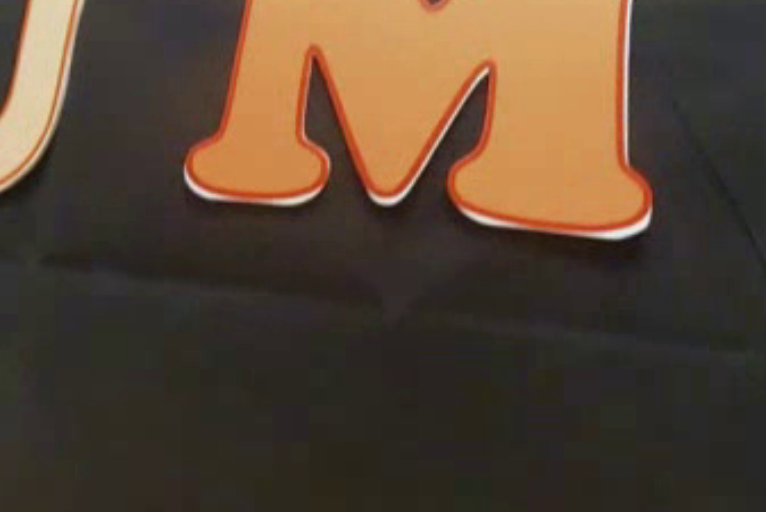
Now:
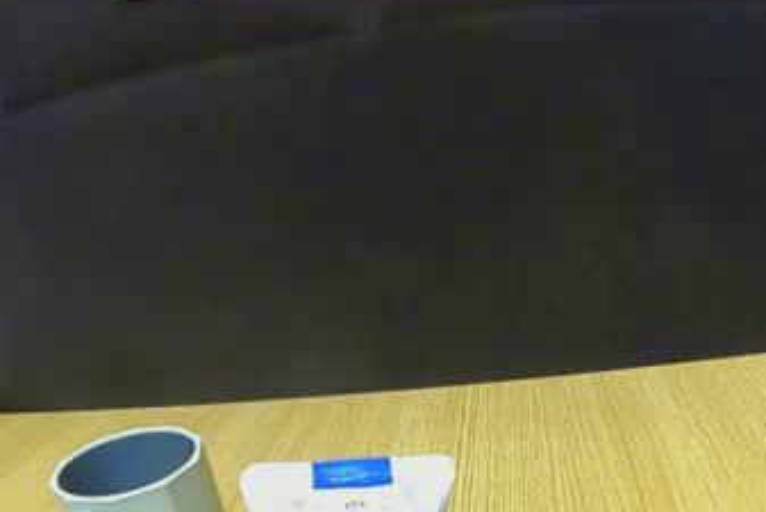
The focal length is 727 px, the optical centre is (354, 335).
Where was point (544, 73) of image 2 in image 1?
[536, 377]
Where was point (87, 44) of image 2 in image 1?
[141, 229]
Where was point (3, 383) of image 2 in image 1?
out of view
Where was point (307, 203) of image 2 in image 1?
[293, 437]
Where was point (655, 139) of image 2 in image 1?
[613, 451]
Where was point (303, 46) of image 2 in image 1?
[338, 299]
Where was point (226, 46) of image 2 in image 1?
[270, 278]
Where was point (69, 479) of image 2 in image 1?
out of view
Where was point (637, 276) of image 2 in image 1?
out of view
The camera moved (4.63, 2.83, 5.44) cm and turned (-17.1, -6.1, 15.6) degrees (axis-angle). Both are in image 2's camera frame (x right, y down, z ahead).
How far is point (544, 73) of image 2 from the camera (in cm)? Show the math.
Match in image 1: (536, 377)
Lens distortion: too large to triangulate
Estimated depth ≈ 40.3 cm
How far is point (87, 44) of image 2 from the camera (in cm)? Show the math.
Match in image 1: (141, 229)
Lens distortion: too large to triangulate
Estimated depth ≈ 46.1 cm
